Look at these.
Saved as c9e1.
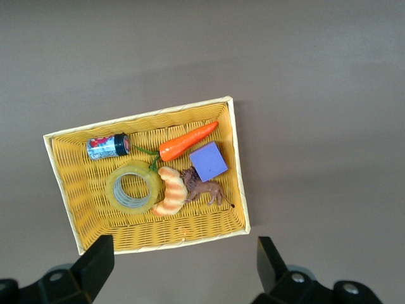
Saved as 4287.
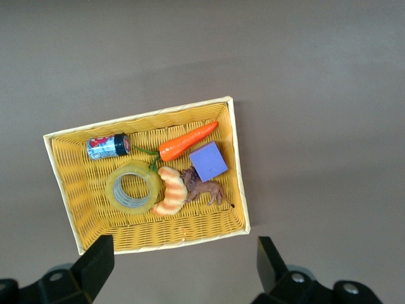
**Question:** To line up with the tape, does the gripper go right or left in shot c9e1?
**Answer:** left

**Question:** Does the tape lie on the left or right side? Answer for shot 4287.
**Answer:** left

